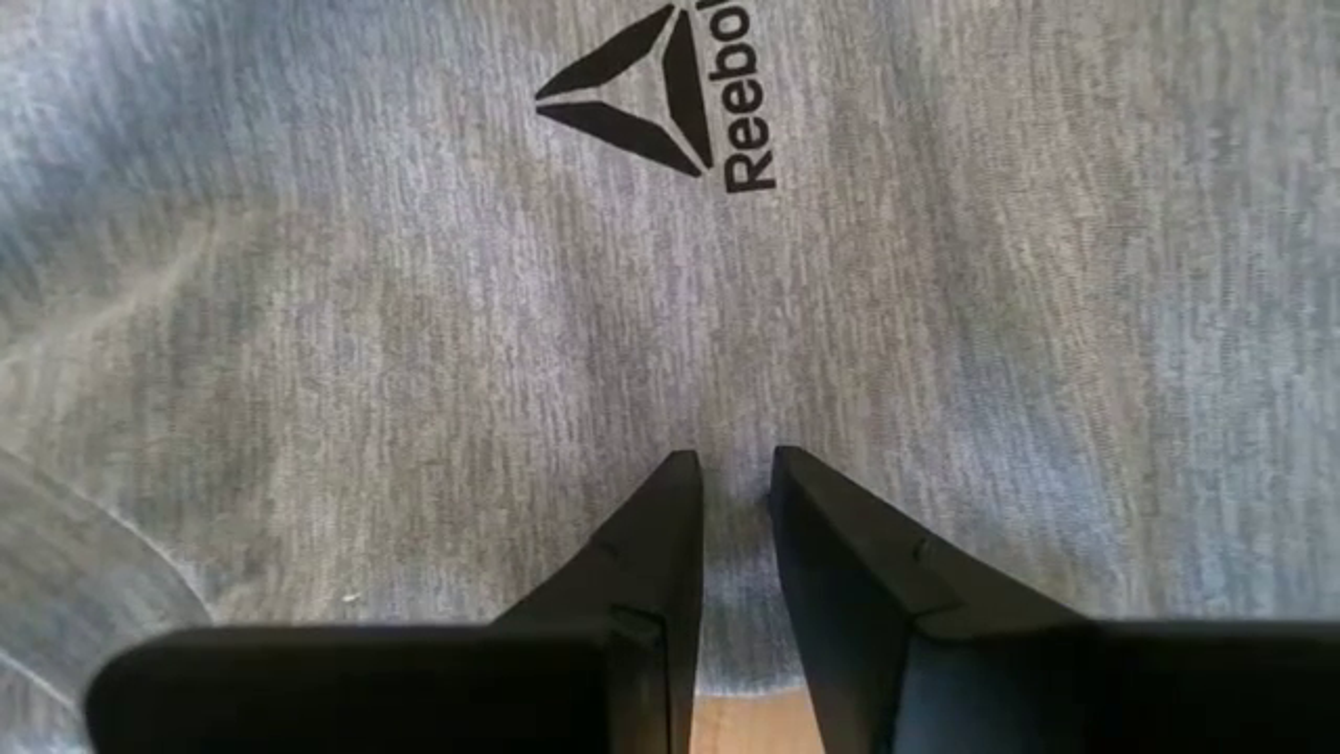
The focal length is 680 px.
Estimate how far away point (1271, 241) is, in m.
0.096
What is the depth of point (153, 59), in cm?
9.9
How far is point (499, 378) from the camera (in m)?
0.110
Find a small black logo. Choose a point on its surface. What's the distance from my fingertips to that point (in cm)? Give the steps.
Where the fingertips would meet: pixel (734, 495), depth ≈ 10.9 cm
Small black logo: pixel (652, 105), depth ≈ 10.8 cm
Forward = object depth - fingertip depth = 10.8 - 10.9 = -0.1 cm
Right of the fingertips ≈ -1.3 cm
Down from the fingertips ≈ -6.2 cm
Total distance = √(forward² + right² + down²) = √((-0.1)² + (-1.3)² + (-6.2)²) = 6.3 cm
